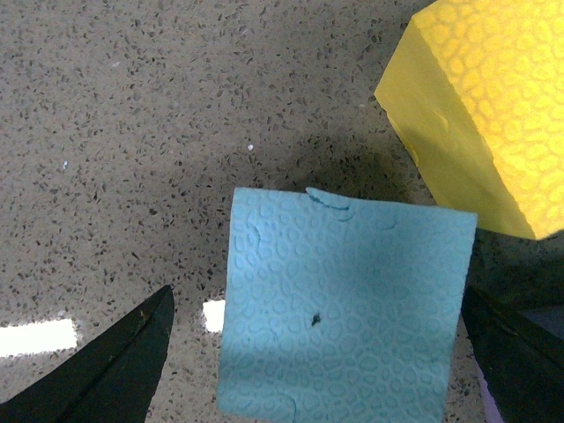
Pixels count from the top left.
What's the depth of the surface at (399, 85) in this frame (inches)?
approx. 4.2 inches
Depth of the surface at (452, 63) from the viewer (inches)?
approx. 2.9 inches
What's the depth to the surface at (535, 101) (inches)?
approx. 2.8 inches
